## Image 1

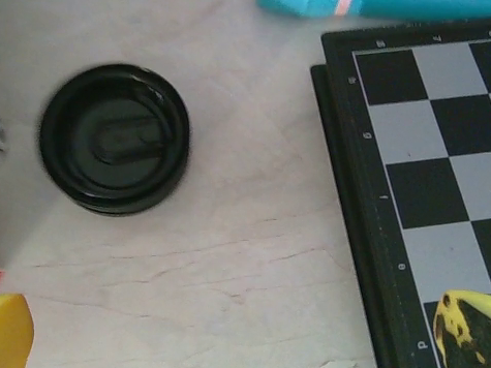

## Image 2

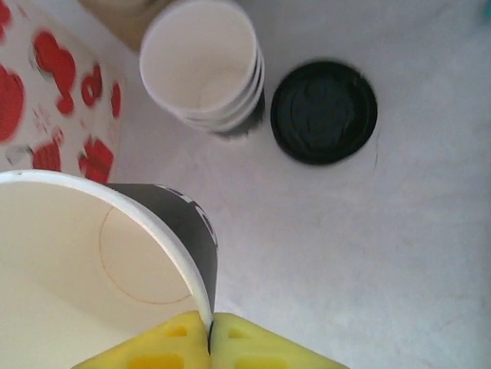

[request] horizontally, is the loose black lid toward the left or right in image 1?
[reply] left
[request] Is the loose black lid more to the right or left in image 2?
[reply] right
